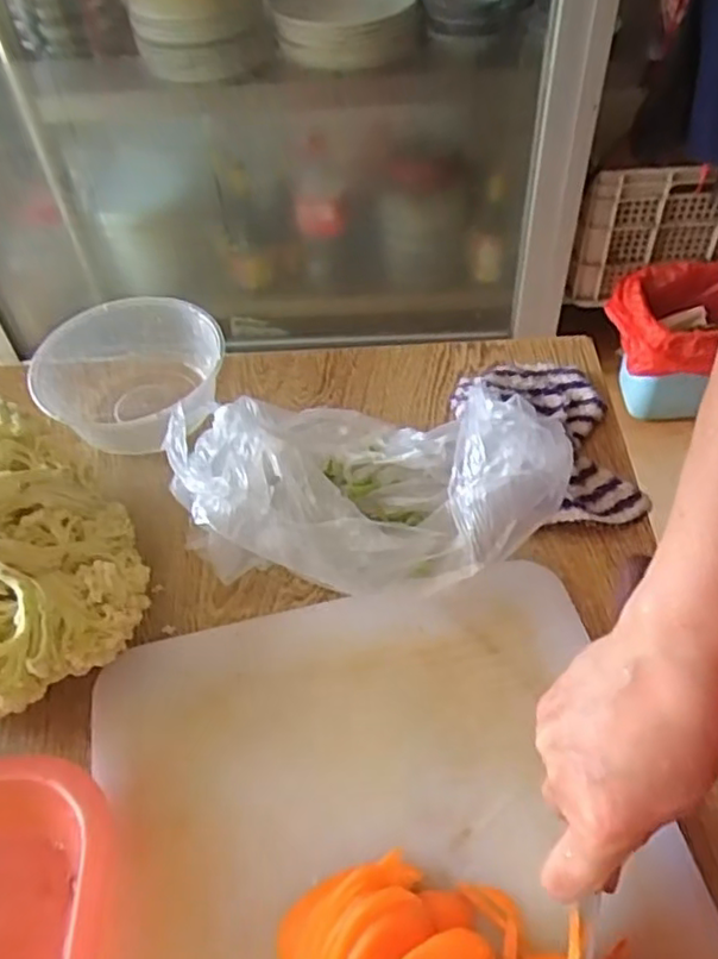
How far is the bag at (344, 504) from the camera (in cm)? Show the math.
Edges: (171, 492), (571, 479)
Real size: about 26.4 cm
Size in pixels = sqrt((571 - 171)^2 + (492 - 479)^2) = 400 px
Focal length: about 760 px
Depth = focal length * real size / size in pixels = 760 * 26.4 / 400 = 50.2 cm
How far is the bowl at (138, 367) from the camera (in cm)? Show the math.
Edges: (26, 370), (220, 370)
Real size: about 15.4 cm
Size in pixels = 220 - 26 = 194 px
Depth = focal length * real size / size in pixels = 760 * 15.4 / 194 = 60.3 cm
